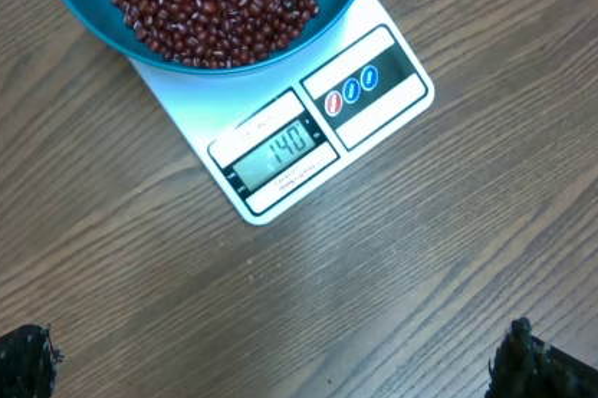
* **depth of the scale at pixel 293,144:** 30.3 centimeters
